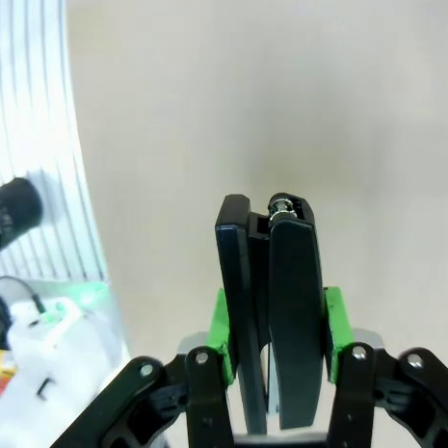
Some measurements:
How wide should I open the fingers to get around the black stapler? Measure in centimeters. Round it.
3cm.
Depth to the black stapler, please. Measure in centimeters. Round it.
12cm.
